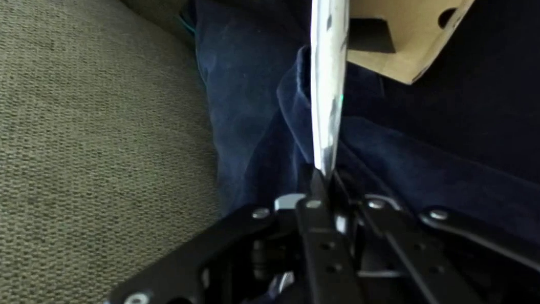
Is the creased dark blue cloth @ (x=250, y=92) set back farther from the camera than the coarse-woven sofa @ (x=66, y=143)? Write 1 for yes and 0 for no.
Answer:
1
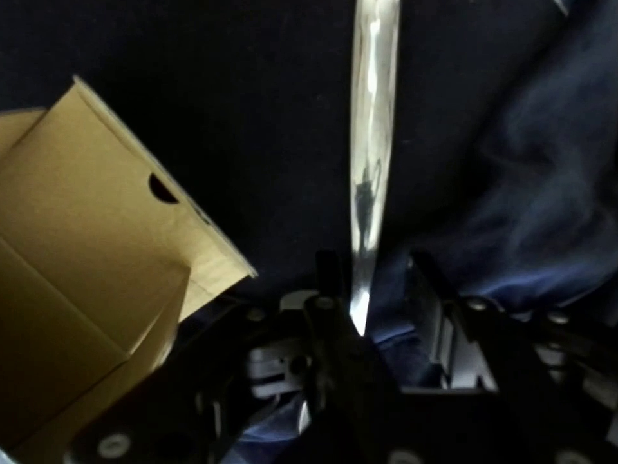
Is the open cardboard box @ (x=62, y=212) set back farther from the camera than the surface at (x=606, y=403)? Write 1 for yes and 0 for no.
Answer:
1
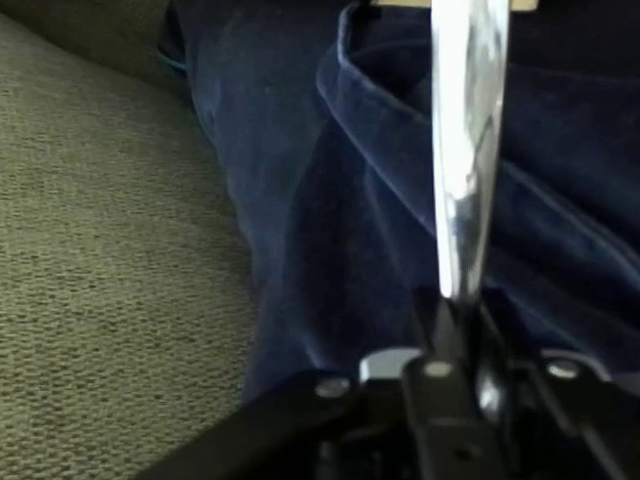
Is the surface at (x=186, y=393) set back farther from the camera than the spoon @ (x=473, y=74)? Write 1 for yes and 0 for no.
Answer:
1
